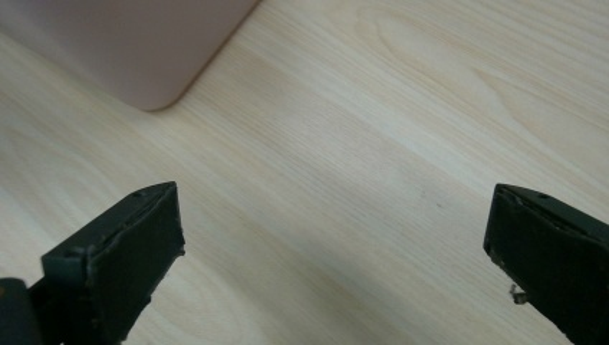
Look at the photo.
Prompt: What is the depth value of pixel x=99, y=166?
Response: 17.0 centimetres

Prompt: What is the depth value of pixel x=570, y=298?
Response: 6.6 centimetres

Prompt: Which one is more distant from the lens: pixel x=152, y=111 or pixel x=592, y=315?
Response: pixel x=152, y=111

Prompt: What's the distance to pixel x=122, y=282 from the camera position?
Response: 6.5 centimetres

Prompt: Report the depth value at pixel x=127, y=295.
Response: 6.6 centimetres

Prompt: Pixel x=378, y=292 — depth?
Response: 14.8 centimetres

